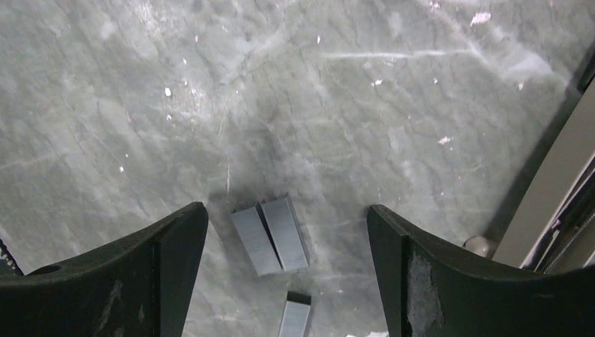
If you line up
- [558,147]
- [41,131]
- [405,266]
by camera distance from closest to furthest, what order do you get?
[405,266] < [558,147] < [41,131]

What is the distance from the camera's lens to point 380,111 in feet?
0.46

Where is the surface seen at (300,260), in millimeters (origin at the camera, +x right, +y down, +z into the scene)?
(2, 43, 154)

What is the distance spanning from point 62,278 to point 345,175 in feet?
0.36

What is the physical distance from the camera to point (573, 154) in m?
0.12

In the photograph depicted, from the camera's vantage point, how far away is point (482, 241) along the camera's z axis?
0.488 ft

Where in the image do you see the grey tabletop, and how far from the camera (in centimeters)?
[123, 102], 14.5 centimeters

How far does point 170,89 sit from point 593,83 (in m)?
0.17

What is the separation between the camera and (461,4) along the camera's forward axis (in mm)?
125

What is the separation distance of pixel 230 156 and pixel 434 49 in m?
0.10

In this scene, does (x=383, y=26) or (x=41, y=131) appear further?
(x=41, y=131)

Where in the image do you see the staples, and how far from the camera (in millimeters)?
(285, 230), 150 millimeters

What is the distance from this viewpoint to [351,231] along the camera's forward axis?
6.12 inches

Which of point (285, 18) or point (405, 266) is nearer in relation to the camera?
point (405, 266)

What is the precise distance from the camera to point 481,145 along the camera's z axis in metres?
0.14

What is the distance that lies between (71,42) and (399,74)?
5.45 inches

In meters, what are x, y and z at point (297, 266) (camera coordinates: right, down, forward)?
(0.000, 0.046, 0.155)

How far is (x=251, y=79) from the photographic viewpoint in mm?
139

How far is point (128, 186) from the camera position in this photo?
15.7 centimetres
